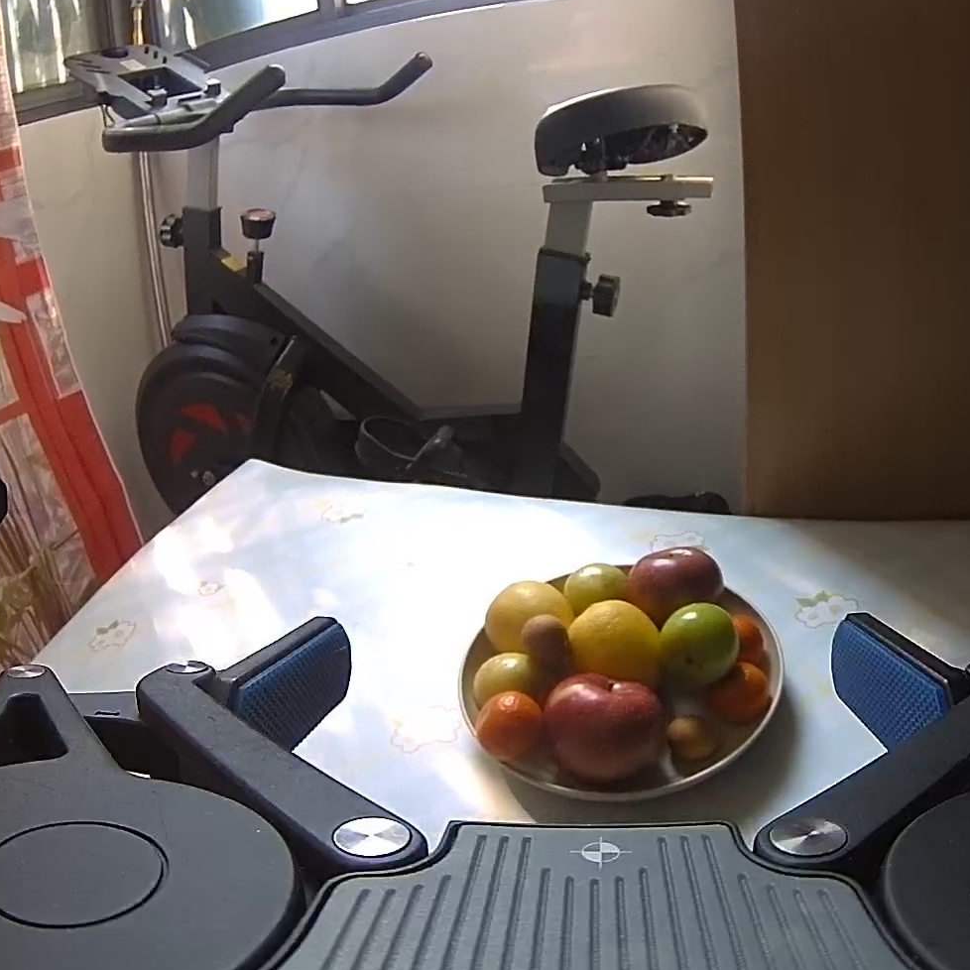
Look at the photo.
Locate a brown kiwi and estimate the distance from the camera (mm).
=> 547,637, 423 mm
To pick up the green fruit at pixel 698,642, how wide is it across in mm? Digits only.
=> 47
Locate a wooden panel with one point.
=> 924,151
